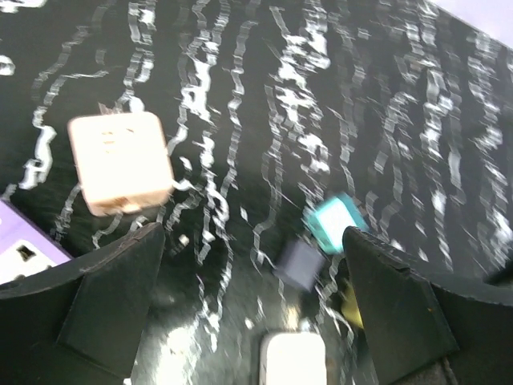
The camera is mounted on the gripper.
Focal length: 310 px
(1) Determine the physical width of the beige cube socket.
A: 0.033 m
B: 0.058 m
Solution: B
